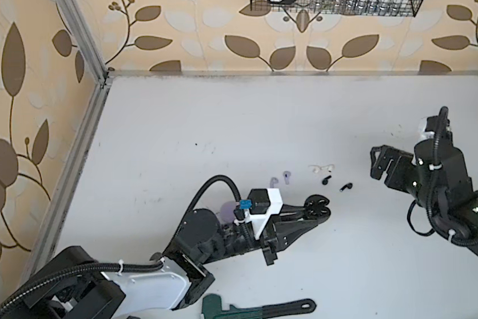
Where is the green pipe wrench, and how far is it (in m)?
(214, 314), 0.801 m
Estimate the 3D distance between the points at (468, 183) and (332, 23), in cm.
63.4
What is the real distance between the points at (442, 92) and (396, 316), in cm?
65.2
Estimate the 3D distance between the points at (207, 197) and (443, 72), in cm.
85.8
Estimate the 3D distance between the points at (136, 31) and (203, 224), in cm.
69.9
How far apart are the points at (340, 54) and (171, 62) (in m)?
0.50
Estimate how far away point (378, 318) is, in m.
0.82
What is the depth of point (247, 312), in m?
0.80
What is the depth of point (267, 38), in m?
1.16
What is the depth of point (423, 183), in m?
0.64
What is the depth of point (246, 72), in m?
1.25
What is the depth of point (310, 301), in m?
0.82
